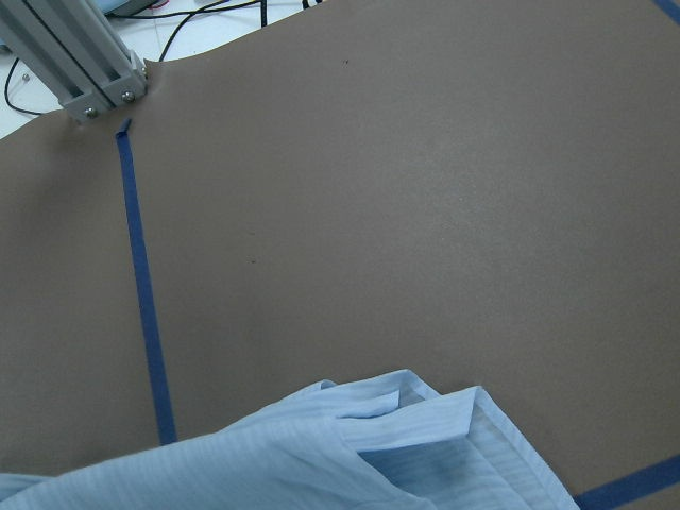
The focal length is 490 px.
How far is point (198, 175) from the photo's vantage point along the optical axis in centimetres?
35.8

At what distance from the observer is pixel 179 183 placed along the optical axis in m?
0.358

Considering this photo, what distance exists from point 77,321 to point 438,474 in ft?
0.801

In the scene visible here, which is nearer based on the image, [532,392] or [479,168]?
[532,392]

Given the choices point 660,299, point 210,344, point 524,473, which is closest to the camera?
point 524,473

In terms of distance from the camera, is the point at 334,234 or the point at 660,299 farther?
the point at 334,234

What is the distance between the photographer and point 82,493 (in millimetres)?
254

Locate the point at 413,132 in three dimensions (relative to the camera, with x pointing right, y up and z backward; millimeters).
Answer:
(49, 82, -334)

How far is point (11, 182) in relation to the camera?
1.308 feet

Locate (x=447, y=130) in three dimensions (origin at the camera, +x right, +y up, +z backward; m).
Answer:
(0.071, 0.082, -0.328)

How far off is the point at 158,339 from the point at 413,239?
0.551 ft

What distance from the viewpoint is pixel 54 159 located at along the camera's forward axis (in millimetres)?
399

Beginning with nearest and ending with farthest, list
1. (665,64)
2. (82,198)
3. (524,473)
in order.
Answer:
(524,473)
(665,64)
(82,198)

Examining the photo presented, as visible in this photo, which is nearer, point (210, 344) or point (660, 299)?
point (660, 299)

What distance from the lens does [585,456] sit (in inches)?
8.87

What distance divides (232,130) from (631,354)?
297 millimetres

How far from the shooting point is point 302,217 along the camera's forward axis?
32.2cm

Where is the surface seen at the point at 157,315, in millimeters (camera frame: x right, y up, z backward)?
(-116, -39, -311)

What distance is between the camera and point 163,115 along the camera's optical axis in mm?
394

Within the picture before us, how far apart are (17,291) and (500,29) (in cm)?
39.4

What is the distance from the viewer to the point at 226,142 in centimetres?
36.7

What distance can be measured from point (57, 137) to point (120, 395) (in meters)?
0.241

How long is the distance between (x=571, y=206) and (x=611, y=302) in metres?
0.061
